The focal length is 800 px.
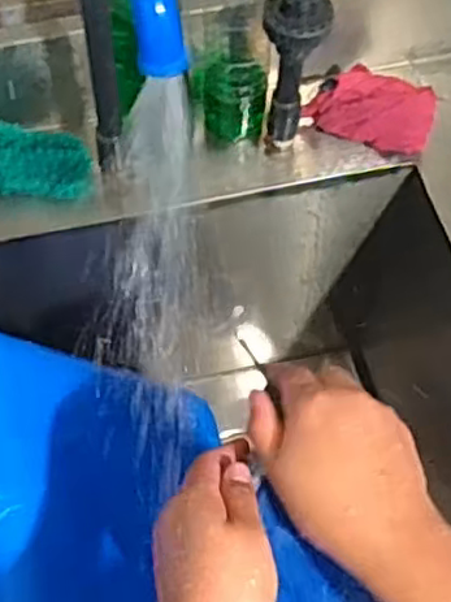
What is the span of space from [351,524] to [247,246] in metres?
0.69

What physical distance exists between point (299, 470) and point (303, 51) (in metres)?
0.34

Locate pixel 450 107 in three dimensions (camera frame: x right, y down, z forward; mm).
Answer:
(204, -176, 753)

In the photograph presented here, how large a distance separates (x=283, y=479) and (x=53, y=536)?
0.20 m

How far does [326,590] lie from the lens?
451 mm

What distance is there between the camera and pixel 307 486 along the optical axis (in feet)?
1.37

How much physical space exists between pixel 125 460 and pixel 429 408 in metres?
0.37

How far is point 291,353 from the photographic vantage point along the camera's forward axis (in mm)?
1028

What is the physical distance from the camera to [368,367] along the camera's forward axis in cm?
99.3

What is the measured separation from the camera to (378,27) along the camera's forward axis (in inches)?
29.97

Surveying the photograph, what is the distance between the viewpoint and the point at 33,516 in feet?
1.75

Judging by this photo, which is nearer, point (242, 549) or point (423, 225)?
point (242, 549)

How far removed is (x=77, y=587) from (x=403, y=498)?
244 mm

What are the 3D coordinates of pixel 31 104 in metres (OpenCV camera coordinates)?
(-0.173, -0.174, 0.713)

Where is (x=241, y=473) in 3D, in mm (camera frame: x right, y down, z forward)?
(8, 95, 439)

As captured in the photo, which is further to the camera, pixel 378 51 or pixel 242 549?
pixel 378 51

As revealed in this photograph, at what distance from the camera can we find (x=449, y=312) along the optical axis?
0.70m

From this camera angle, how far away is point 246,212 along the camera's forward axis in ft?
3.45

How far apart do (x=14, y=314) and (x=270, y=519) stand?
1.292ft

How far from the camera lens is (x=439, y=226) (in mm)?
695
